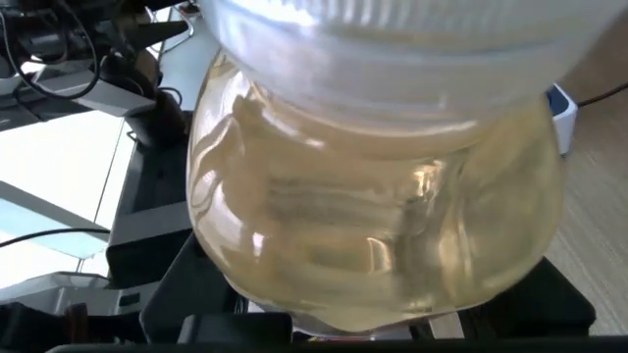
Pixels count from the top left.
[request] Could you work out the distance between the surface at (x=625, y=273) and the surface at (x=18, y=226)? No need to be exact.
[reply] It comes to 210 cm.
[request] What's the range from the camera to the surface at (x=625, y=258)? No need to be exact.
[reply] That's 26 cm.
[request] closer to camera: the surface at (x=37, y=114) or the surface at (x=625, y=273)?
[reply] The surface at (x=625, y=273) is nearer the lens.
